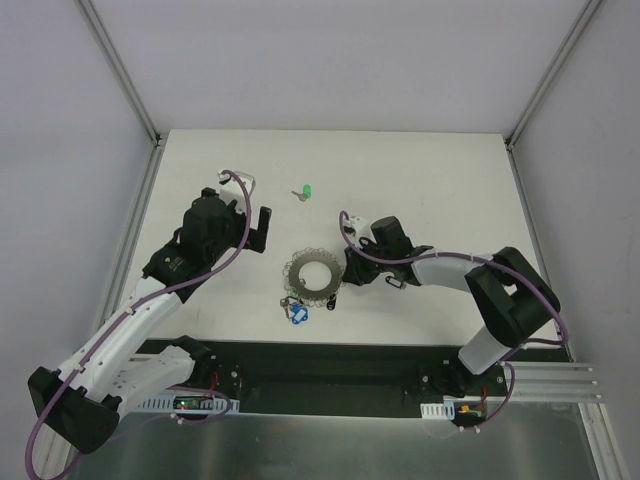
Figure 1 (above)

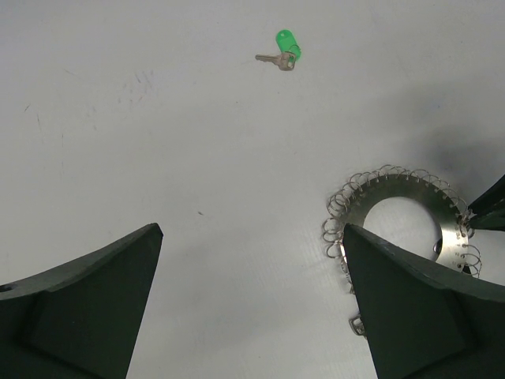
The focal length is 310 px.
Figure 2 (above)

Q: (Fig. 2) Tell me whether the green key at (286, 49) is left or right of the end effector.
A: right
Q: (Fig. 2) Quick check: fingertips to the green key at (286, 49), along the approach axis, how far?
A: ~32.1 cm
